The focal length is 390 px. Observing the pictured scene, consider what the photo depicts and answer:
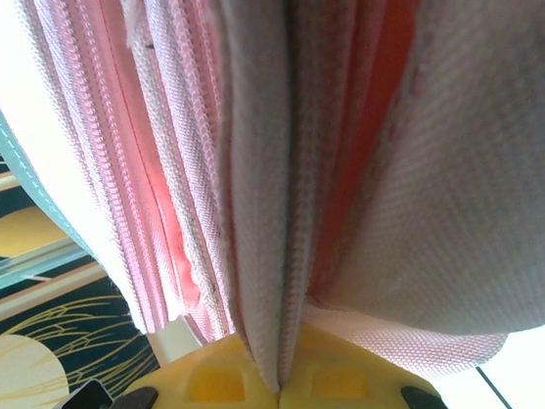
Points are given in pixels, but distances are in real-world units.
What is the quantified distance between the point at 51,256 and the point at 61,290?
0.08 metres

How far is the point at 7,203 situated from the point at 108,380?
1.276 feet

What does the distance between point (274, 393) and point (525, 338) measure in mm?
187

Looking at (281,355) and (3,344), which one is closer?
(281,355)

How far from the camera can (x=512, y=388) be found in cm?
21.1

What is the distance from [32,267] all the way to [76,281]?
96mm

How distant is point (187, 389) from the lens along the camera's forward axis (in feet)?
0.21

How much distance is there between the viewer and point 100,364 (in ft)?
2.53

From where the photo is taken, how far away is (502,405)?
0.22m

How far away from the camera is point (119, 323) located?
32.24 inches

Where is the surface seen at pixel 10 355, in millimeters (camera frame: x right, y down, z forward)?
(-515, 297, 747)

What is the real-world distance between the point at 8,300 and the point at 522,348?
0.92 m

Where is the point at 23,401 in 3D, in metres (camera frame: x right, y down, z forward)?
(-0.465, 0.369, 0.714)

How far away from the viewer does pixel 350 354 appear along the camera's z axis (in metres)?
0.07

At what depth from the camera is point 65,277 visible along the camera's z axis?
33.31 inches

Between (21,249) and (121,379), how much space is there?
0.35m

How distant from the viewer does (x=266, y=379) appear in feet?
0.21

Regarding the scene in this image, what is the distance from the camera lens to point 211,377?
0.233 feet

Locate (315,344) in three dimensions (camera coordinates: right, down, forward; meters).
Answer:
(0.009, 0.028, 0.078)

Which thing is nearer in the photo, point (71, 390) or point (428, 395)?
point (428, 395)
